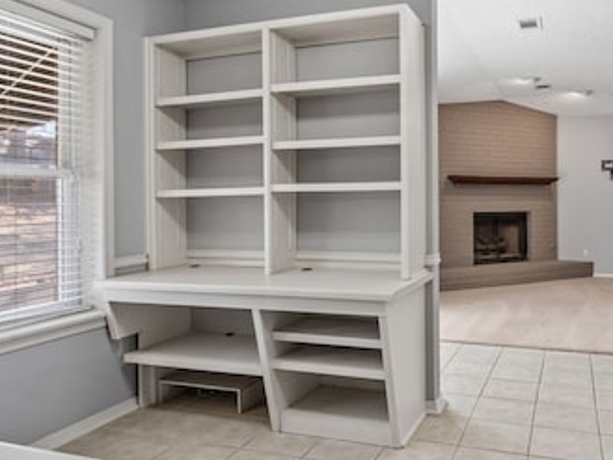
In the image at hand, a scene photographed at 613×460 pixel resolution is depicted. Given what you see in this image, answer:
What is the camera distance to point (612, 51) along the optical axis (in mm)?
4173

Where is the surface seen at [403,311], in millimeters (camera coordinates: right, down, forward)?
(500, 409, 2526)

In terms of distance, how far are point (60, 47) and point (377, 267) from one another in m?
2.02

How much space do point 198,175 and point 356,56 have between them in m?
1.31

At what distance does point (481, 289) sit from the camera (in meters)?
6.48

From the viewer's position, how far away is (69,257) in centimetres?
295

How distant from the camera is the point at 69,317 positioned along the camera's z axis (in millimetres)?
2853

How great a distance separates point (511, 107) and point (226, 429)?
20.1 ft

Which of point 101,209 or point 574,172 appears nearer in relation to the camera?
point 101,209

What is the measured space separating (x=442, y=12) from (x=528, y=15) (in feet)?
2.19

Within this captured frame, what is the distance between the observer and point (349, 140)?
2645 mm

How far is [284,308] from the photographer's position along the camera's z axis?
8.29 feet

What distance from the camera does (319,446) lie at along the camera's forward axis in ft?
8.51

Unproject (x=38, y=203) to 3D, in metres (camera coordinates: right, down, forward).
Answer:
(-1.28, -0.14, 2.80)

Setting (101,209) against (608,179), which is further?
(608,179)

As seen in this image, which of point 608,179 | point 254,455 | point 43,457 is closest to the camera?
point 43,457

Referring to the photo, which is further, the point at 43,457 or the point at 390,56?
the point at 390,56

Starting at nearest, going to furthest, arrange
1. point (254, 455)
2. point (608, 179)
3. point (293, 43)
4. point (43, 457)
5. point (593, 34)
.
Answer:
point (43, 457) < point (254, 455) < point (293, 43) < point (593, 34) < point (608, 179)

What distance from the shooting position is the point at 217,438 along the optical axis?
109 inches

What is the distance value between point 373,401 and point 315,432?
372 millimetres

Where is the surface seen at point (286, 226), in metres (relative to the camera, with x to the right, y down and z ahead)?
(-0.10, -0.03, 3.08)

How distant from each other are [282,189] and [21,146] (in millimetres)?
1226

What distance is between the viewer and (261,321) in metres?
2.62
